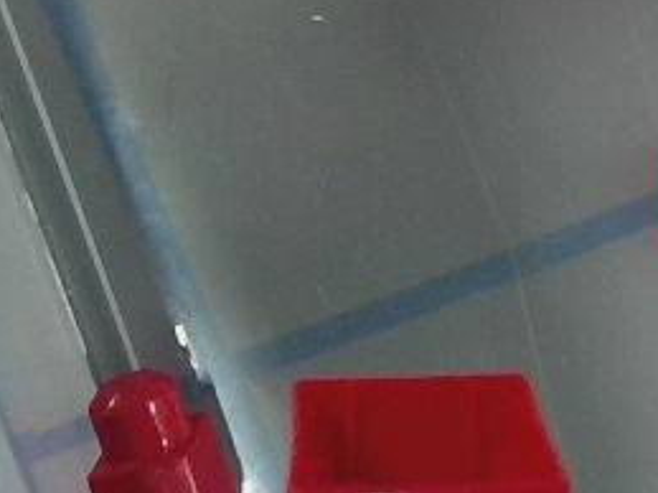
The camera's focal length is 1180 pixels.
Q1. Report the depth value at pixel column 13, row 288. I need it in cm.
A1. 35.3 cm

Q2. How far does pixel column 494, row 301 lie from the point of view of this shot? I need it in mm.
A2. 360 mm

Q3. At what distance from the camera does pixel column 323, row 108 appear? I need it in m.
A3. 0.346 m

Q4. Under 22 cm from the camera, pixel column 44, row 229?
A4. no

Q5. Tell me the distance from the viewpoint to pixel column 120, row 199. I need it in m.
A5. 0.349 m

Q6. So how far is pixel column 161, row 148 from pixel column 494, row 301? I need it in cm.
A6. 11.1 cm

